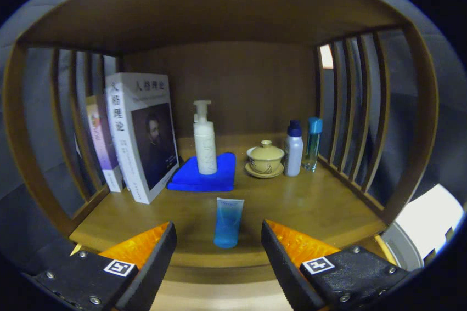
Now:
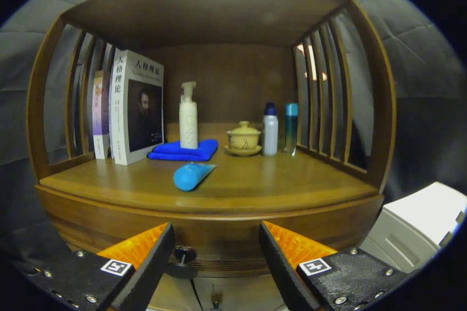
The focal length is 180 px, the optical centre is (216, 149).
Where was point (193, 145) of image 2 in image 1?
[213, 169]
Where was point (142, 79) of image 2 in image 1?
[147, 104]
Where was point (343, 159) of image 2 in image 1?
[364, 189]
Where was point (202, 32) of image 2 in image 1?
[210, 31]
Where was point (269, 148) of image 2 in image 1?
[292, 170]
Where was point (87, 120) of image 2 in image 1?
[91, 154]
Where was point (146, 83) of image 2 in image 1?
[151, 106]
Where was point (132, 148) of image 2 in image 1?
[151, 186]
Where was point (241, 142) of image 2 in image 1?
[265, 166]
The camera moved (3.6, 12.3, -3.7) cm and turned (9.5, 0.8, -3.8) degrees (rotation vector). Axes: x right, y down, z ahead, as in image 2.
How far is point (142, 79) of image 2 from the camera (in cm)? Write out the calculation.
In image 1: (147, 104)
Lens distortion: too large to triangulate
Estimated depth ≈ 34.4 cm
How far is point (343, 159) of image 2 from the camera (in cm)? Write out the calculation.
In image 1: (364, 189)
Lens distortion: too large to triangulate
Estimated depth ≈ 26.3 cm
